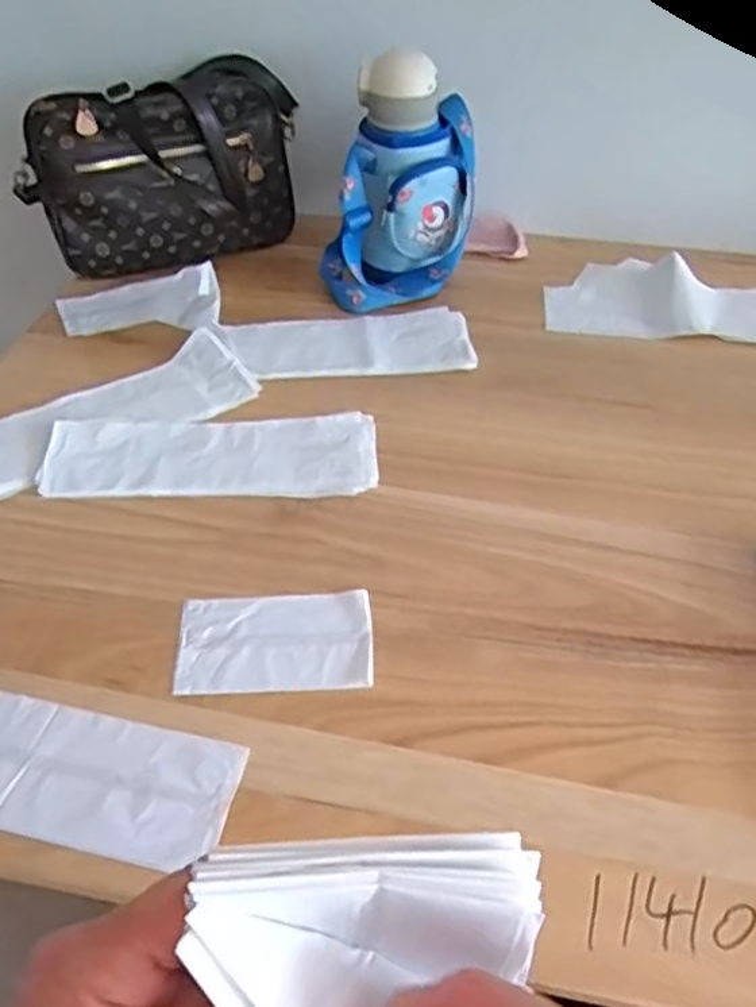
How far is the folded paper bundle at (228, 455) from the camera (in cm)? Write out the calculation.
Edge pixels: (40, 466), (377, 455)
Actual size ≈ 27.2 cm
Size in pixels = √((377 - 40)² + (466 - 455)²) = 337 px
Focal length ≈ 810 px
Distance = focal length · actual size / size in pixels = 810 · 27.2 / 337 = 65.4 cm
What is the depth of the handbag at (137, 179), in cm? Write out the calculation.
Edge pixels: (13, 181), (291, 179)
Actual size ≈ 28.6 cm
Size in pixels = √((291 - 13)² + (181 - 179)²) = 278 px
Distance = focal length · actual size / size in pixels = 810 · 28.6 / 278 = 83.3 cm
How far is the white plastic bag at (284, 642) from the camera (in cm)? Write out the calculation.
Edge pixels: (177, 647), (372, 640)
Actual size ≈ 12.8 cm
Size in pixels = √((372 - 177)² + (647 - 640)²) = 195 px
Distance = focal length · actual size / size in pixels = 810 · 12.8 / 195 = 53.2 cm
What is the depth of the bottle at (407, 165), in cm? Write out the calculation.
Edge pixels: (417, 50), (365, 313)
Actual size ≈ 25.7 cm
Size in pixels = √((417 - 365)² + (313 - 50)²) = 268 px
Distance = focal length · actual size / size in pixels = 810 · 25.7 / 268 = 77.7 cm
